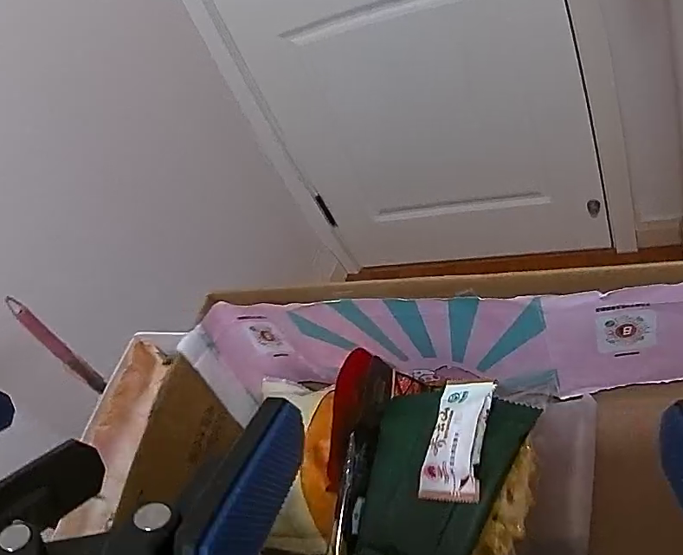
Q: How far back from the lens is the spot at pixel (626, 291)? Answer in m. No need to be exact. Reply in plain English.
A: It's roughly 0.21 m from the lens.
Q: What depth would a depth sensor at the camera report for the spot at pixel (653, 448)? Answer in m. No need to be exact. Reply in plain English.
A: Depth: 0.24 m.
Q: What distance is the spot at pixel (462, 307) from the camera at? Answer in m. No need to be exact. Reply in plain English.
A: I'd estimate 0.26 m.
Q: Work out which of the spot at pixel (595, 113) and the spot at pixel (334, 117) is closer to the camera. Reply in plain English.
A: The spot at pixel (595, 113) sits closer.
Q: Distance from the spot at pixel (158, 13) to the spot at pixel (595, 113)? Answer in m. No need to be exact. Reply in plain English.
A: Just about 0.99 m.
